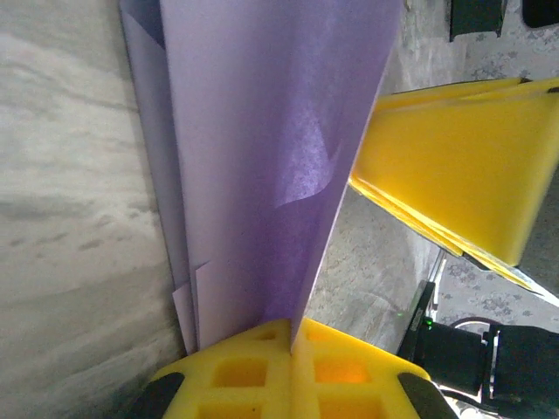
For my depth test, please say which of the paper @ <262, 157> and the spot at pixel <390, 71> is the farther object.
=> The spot at pixel <390, 71>.
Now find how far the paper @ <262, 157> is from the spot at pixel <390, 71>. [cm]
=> 13.0 cm.
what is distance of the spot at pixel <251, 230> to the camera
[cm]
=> 8.1 cm.
